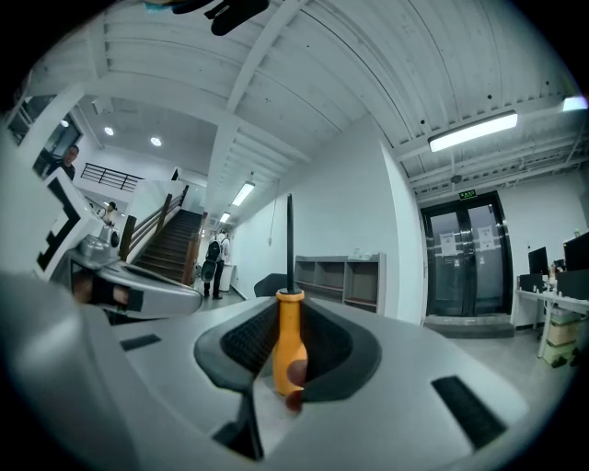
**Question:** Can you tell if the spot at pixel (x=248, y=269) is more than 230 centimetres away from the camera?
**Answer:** Yes.

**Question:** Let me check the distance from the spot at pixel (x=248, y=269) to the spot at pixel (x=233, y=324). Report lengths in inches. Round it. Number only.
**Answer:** 124

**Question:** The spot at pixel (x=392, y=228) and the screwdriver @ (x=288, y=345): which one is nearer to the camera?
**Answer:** screwdriver @ (x=288, y=345)

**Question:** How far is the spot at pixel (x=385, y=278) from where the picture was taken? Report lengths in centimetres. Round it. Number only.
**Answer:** 79

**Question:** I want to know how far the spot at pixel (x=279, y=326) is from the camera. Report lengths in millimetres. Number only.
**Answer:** 98

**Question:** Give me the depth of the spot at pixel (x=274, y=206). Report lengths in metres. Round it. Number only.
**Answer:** 2.52

